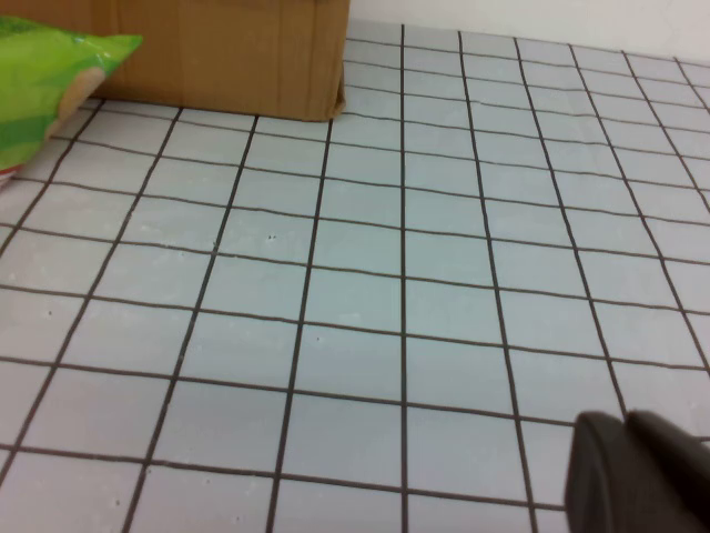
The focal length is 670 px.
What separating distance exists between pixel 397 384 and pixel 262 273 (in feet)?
0.293

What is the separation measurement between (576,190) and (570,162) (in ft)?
0.104

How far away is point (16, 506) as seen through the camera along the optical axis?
0.759 ft

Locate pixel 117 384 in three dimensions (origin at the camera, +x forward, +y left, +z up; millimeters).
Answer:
(272, 95, -42)

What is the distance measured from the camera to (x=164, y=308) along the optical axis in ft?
1.002

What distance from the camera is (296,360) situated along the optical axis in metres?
0.293

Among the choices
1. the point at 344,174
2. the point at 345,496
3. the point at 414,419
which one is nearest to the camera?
the point at 345,496

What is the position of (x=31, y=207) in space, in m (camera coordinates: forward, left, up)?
(0.344, 0.163, 0.038)

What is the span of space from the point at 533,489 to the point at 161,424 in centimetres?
14.5

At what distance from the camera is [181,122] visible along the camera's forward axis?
419 millimetres

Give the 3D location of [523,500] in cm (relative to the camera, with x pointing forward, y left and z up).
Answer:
(25.7, -6.5, -8.3)

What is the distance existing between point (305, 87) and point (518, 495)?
0.897ft

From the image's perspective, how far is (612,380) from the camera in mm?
307

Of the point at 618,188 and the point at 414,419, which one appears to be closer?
the point at 414,419

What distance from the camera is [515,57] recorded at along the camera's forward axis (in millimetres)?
546

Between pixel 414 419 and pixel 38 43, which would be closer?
pixel 414 419

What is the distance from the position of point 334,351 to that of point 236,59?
0.670ft

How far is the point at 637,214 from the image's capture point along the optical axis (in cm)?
40.6

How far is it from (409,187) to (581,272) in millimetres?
109

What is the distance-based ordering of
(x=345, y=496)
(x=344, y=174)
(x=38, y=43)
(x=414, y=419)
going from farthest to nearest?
(x=344, y=174), (x=38, y=43), (x=414, y=419), (x=345, y=496)

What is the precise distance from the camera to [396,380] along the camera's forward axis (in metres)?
0.292

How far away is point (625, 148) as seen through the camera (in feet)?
1.516

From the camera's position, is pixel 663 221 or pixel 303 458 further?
pixel 663 221
